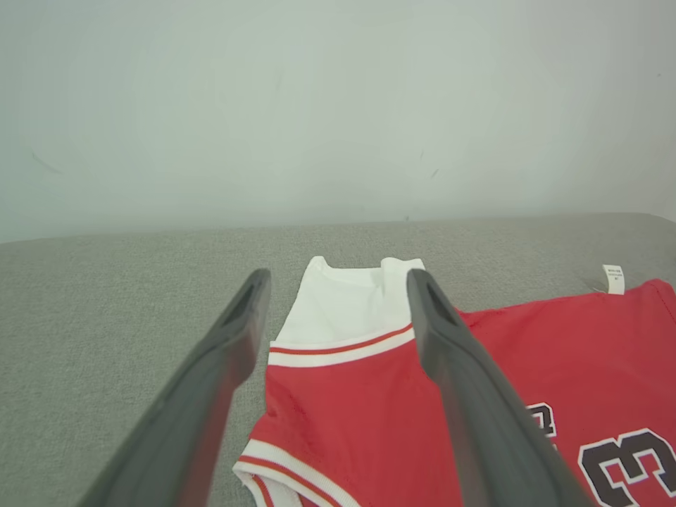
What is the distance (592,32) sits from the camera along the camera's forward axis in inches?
18.64

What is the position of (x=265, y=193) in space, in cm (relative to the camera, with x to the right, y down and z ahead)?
(-11.2, -9.2, 51.9)

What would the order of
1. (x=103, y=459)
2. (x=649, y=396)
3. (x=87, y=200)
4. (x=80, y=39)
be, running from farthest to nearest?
(x=87, y=200), (x=80, y=39), (x=649, y=396), (x=103, y=459)

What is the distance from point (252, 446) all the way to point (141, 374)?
0.308ft

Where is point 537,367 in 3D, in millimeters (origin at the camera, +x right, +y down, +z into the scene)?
(151, 87, 263)

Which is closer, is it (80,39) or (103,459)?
(103,459)

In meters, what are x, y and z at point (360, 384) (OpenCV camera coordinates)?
(0.014, 0.088, 0.233)

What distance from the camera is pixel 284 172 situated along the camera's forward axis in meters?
0.504

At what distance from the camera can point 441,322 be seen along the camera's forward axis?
0.080m

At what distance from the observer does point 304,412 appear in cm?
21.6

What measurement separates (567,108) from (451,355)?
2.103 ft

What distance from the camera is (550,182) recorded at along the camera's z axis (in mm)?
640

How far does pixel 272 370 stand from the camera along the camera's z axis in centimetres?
23.5

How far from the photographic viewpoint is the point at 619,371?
0.270m

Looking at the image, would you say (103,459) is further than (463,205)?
No

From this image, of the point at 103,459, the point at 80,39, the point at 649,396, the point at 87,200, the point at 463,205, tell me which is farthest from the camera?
the point at 463,205

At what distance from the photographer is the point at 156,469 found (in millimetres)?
56

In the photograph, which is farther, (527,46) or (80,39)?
(527,46)

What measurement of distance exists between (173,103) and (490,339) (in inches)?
17.06

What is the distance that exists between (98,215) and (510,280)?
0.538 m

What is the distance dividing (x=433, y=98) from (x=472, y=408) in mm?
504

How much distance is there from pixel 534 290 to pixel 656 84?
20.65 inches

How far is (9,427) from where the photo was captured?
0.198m
